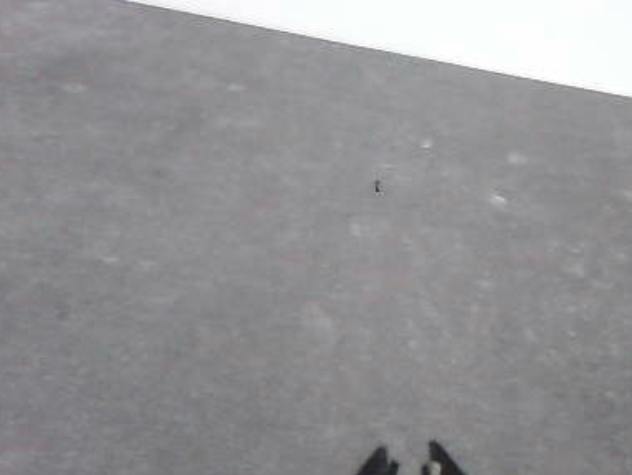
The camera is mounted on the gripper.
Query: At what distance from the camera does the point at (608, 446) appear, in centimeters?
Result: 28.8 cm
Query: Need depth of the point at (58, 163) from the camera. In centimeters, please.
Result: 43.9 cm
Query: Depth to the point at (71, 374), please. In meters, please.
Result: 0.293 m
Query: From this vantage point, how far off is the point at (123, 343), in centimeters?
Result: 31.1 cm
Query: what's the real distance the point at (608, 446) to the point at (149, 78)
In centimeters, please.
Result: 41.5 cm
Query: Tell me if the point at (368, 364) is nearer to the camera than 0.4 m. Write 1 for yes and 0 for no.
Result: 1
